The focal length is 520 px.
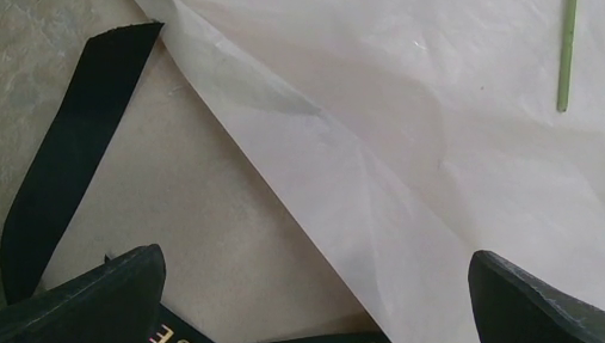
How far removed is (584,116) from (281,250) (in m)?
0.195

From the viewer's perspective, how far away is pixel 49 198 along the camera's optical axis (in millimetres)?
235

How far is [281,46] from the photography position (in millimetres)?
256

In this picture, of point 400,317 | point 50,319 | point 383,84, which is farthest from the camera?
point 383,84

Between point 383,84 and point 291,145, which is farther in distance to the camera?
point 383,84

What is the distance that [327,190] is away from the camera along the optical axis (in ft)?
0.730

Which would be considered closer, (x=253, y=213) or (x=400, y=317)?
(x=400, y=317)

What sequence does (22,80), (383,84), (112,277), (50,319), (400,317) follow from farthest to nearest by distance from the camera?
(383,84) > (22,80) > (400,317) > (112,277) > (50,319)

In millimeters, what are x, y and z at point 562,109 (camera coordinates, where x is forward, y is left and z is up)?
(291, -153, 37)

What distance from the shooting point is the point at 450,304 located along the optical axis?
8.80 inches

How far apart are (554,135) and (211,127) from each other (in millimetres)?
193

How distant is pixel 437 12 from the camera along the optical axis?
0.281 metres

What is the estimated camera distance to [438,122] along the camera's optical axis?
27.0 centimetres

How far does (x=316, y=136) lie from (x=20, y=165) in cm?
13.2

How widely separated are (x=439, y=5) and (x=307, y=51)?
0.083 meters

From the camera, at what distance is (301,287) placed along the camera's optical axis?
25.7cm

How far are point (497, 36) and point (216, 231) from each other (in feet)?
0.620

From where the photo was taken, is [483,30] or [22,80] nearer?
[22,80]

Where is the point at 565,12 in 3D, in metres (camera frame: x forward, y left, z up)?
(0.297, -0.158, 0.095)

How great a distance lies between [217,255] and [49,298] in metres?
0.146

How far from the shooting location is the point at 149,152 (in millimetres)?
248

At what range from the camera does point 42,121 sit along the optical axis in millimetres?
240

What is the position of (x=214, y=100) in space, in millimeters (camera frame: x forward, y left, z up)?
(230, 38, 31)
